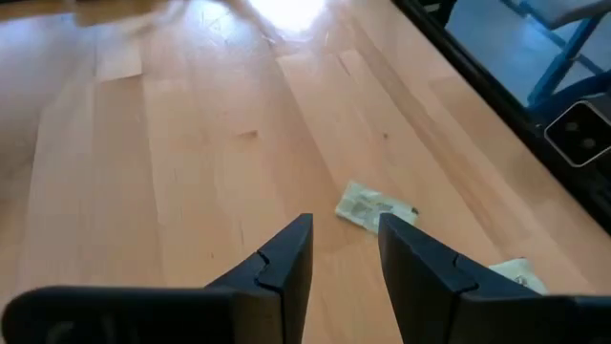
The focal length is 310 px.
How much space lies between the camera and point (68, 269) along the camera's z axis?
8.28 inches

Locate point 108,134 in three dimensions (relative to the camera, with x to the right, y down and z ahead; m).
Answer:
(-0.180, -0.037, 0.277)

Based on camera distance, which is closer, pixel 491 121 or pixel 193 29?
pixel 491 121

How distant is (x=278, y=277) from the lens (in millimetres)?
63

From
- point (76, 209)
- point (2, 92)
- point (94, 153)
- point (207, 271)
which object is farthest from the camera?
point (2, 92)

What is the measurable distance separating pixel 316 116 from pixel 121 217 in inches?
7.31

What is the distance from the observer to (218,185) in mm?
252

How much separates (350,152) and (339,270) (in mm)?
106

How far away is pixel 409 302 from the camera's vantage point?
7.9 cm

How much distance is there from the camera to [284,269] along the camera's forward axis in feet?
0.219

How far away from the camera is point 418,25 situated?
0.390 metres

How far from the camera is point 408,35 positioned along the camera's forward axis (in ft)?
1.233

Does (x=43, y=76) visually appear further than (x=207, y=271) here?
Yes

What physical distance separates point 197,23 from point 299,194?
10.48 inches

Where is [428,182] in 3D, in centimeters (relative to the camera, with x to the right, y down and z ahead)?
(10.1, 0.7, 26.0)

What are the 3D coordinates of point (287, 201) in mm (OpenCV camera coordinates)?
(-16, 21, 246)

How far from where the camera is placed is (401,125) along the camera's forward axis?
294 mm

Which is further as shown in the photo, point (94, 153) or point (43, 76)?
point (43, 76)

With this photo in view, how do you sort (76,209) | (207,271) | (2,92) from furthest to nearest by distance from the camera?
(2,92) > (76,209) > (207,271)

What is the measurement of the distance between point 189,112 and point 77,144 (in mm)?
99

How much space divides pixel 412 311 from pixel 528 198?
0.787 ft

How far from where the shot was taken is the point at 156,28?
0.364 meters

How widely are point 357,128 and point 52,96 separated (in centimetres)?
29.9
